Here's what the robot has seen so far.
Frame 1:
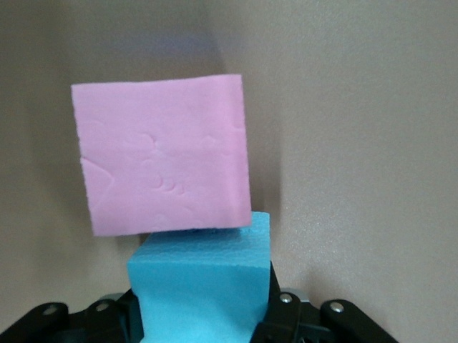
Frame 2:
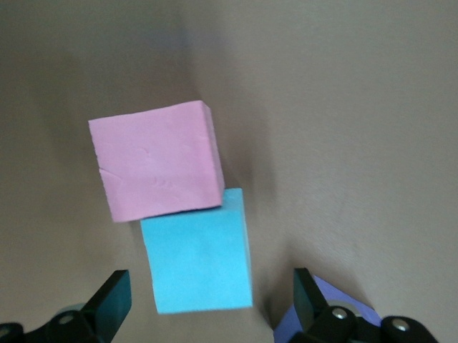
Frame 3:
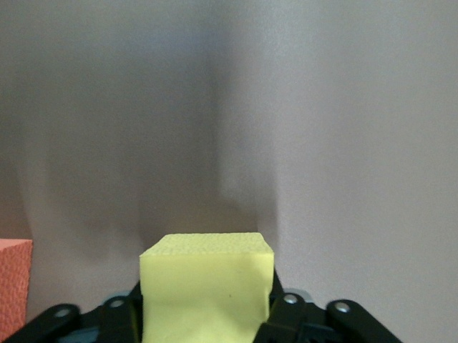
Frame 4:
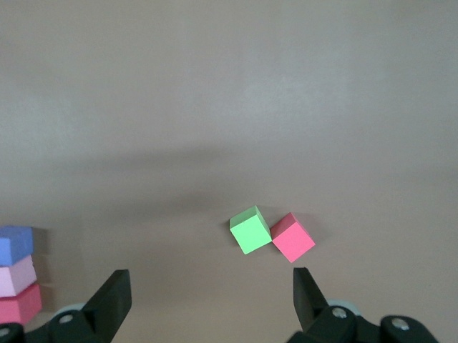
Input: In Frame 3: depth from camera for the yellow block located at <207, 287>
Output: 12.4cm
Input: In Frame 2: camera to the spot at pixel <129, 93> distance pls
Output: 20.7cm
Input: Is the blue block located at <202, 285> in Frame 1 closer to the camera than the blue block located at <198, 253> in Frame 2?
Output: Yes
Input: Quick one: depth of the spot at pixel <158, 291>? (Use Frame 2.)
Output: 16.3cm
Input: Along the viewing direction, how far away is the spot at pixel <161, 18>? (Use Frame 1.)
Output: 15.5cm
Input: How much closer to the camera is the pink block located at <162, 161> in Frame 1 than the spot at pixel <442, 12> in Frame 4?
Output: 39.8cm
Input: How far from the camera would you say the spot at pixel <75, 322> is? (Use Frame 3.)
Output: 10.3cm
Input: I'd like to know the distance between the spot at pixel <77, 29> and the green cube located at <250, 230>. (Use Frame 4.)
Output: 50.3cm
